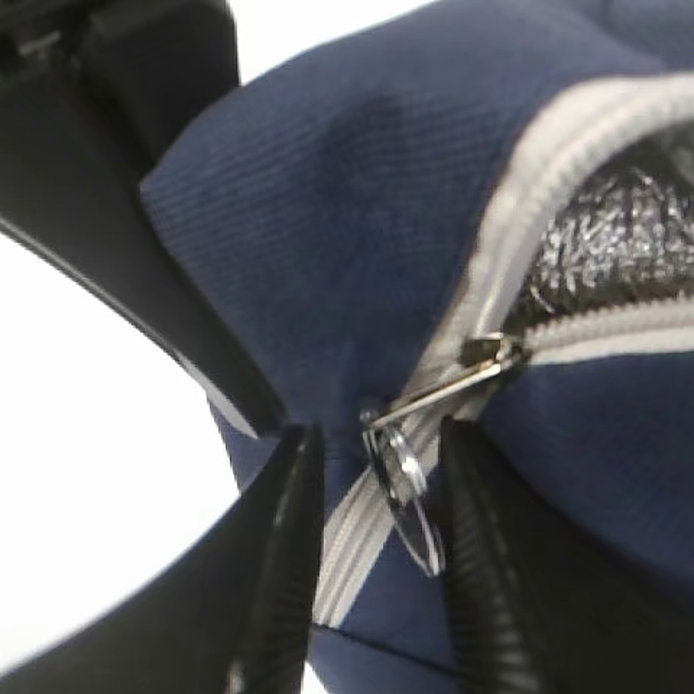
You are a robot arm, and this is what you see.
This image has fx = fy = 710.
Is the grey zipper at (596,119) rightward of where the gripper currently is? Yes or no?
Yes
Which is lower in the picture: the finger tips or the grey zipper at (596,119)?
The finger tips
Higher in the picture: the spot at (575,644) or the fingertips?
The fingertips
